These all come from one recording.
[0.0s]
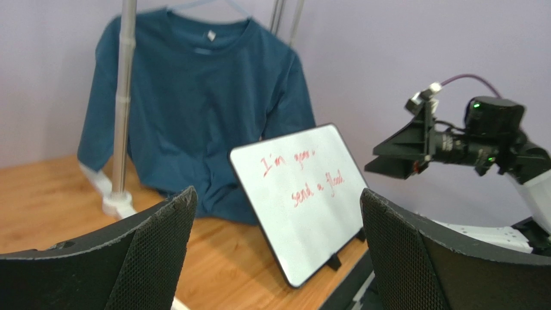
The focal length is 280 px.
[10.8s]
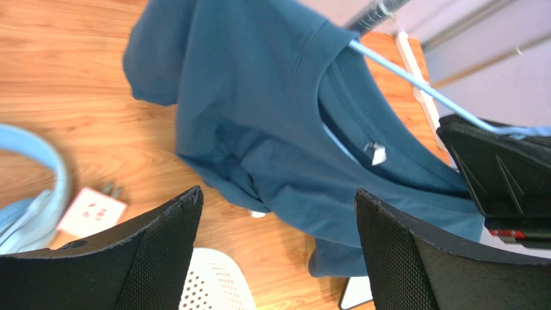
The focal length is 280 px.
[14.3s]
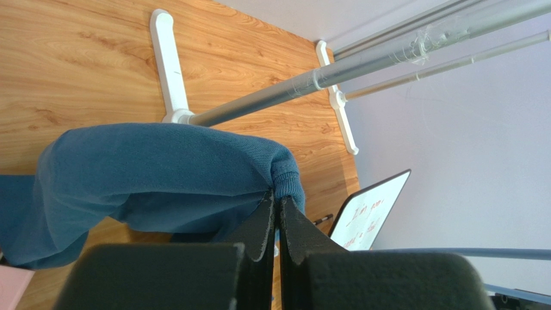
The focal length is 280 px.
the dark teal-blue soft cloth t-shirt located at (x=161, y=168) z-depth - 15.7 cm
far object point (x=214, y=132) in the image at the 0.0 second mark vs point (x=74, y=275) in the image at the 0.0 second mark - point (x=214, y=132) in the image at the 0.0 second mark
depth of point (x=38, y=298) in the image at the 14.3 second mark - 29.0 cm
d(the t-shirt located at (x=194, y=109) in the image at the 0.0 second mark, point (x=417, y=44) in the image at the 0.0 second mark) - 63.1 cm
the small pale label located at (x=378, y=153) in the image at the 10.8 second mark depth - 22.3 cm
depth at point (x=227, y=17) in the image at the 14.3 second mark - 58.3 cm
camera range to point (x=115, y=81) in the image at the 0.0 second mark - 56.9 cm
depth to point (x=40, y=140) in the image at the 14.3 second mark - 31.2 cm
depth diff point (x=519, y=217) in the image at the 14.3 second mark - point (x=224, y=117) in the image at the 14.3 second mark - 35.4 cm
